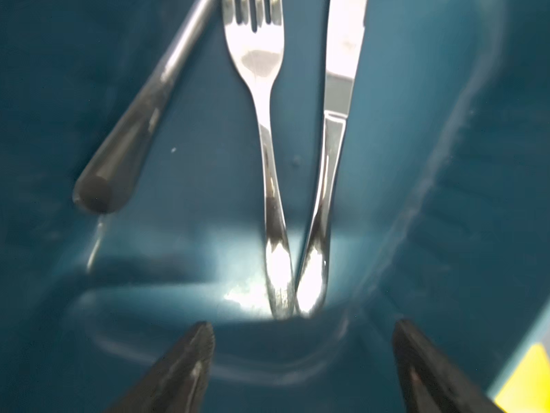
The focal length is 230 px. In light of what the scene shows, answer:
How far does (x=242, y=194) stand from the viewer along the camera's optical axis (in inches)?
4.35

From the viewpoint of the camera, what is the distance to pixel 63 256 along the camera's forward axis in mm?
101

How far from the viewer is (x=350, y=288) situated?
5.07 inches

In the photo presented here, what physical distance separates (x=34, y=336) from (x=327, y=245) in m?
0.123

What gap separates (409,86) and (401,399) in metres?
0.132

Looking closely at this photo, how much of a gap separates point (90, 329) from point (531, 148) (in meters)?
0.192

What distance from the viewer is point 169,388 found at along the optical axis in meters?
0.077

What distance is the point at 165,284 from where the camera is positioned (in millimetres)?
117

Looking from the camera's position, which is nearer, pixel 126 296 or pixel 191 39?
pixel 191 39

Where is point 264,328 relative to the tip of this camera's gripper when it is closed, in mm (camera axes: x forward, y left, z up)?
(34, 14, -12)

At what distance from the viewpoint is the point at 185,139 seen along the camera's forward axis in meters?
0.102

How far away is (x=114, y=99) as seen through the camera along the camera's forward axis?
0.312 feet

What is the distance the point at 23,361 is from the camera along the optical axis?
9.4 cm

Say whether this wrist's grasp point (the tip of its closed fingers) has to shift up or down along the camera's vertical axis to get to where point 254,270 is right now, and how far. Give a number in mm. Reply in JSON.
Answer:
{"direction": "up", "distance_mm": 19}

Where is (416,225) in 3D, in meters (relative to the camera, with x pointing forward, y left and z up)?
(0.114, -0.074, -0.009)

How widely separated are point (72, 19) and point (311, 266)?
0.125 meters

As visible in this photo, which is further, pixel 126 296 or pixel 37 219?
pixel 126 296

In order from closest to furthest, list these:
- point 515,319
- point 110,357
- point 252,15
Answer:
1. point 515,319
2. point 252,15
3. point 110,357

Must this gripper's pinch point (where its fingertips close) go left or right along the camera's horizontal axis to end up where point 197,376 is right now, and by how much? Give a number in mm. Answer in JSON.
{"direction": "left", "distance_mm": 38}

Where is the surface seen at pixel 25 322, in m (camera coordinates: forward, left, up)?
(0.094, 0.089, -0.039)

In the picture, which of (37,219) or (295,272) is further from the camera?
(295,272)

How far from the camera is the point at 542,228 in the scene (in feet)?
0.223

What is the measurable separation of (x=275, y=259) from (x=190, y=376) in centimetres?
5.5

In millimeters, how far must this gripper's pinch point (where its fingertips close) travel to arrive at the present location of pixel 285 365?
53

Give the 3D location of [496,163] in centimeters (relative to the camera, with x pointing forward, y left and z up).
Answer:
(8.6, -9.1, 1.6)

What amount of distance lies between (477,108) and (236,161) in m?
0.118

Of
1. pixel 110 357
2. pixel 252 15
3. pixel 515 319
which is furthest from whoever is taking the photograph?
pixel 110 357
